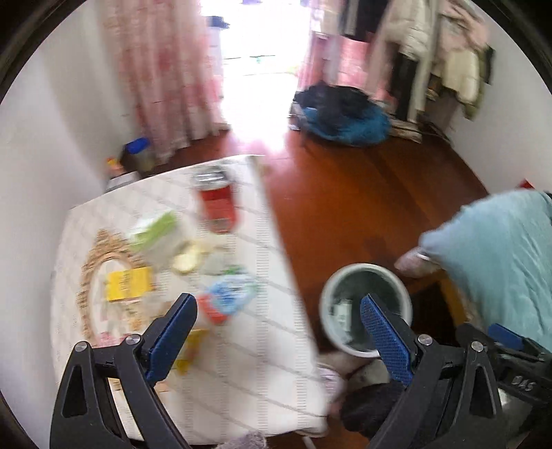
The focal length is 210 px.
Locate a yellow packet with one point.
(128, 284)

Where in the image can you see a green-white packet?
(155, 231)

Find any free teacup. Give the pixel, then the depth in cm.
No free teacup visible.

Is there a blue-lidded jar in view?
Yes.

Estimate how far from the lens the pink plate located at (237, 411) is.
No pink plate in view.

